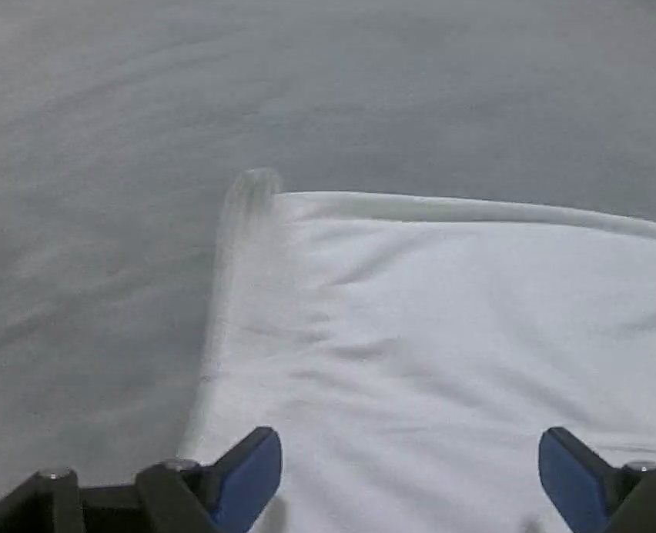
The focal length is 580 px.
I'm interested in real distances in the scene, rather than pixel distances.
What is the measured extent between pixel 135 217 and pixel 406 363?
0.173 m

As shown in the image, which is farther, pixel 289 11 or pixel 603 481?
pixel 289 11

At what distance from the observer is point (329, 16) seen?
61.1 cm

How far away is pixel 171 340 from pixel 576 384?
16.6 cm

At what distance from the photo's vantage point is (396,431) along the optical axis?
0.629ft

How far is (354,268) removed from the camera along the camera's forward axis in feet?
0.833

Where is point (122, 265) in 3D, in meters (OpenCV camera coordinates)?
(-0.102, -0.001, 0.270)

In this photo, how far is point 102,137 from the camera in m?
0.377

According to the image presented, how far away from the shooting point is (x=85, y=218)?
0.988ft

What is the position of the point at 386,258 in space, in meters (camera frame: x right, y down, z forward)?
(0.027, -0.004, 0.261)

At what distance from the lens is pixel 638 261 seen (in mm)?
268

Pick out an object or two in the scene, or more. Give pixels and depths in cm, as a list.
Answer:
- white garment [492,329]: 23.2 cm
- bed [276,68]: 47.5 cm

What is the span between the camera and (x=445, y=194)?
322 millimetres

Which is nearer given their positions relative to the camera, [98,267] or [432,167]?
[98,267]

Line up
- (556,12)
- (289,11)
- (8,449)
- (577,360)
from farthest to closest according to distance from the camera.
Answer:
(556,12) → (289,11) → (577,360) → (8,449)

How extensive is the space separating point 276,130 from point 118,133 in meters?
0.115

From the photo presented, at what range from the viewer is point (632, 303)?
245mm

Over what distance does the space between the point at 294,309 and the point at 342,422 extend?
54 millimetres
